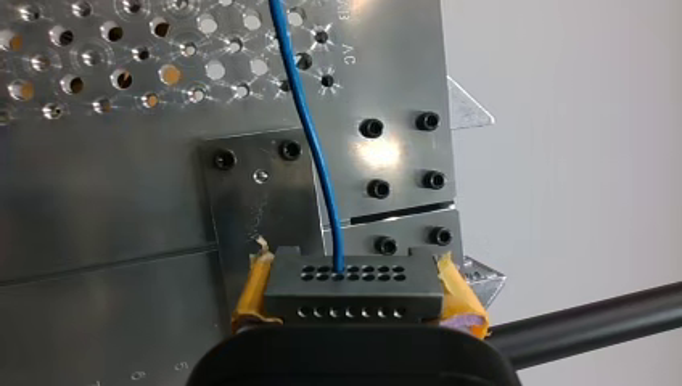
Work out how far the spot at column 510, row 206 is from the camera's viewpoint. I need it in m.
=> 0.304
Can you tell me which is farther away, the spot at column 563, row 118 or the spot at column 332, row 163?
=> spot at column 563, row 118
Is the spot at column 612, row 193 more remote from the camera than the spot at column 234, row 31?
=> Yes.
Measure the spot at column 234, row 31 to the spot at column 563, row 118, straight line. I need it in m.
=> 0.205
